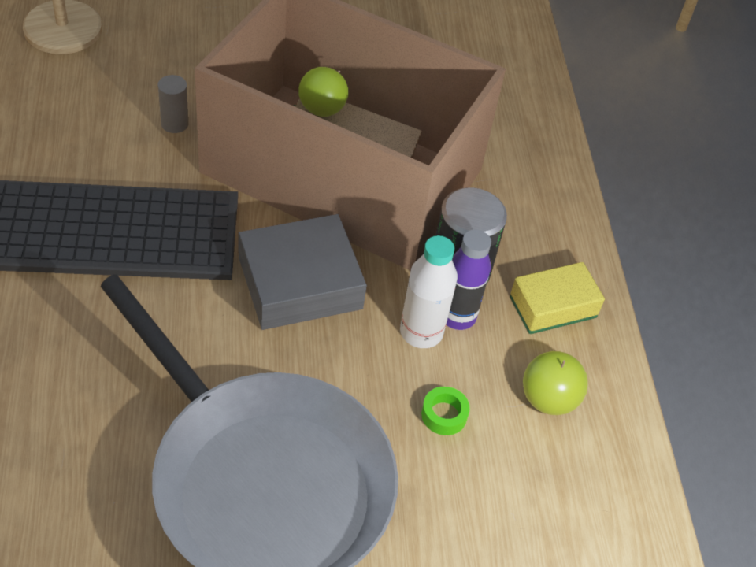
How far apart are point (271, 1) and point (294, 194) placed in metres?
0.238

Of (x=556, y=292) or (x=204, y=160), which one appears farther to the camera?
(x=204, y=160)

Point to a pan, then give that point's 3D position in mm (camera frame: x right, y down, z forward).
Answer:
[266, 465], at (-114, 187, 1138)

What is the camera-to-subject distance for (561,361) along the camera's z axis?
118.0 cm

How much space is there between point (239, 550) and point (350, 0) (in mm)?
871

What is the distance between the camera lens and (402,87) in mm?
1390

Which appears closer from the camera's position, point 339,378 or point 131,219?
point 339,378

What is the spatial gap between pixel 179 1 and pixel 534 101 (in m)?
0.524

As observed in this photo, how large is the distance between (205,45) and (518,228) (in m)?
0.512

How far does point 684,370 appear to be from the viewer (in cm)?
219.6

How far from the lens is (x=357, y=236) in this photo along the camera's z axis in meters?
1.323

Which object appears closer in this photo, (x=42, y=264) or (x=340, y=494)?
(x=340, y=494)

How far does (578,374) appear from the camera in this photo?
117.7 cm

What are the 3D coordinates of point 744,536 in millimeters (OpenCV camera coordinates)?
(655, 452, 1982)

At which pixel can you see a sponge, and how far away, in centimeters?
[556, 298], 126.7 centimeters

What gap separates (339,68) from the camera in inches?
55.91

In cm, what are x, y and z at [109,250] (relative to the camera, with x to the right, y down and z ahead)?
(-31.0, -3.9, 127.8)

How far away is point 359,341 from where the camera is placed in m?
1.250

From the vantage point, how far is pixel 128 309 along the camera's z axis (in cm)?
116.6
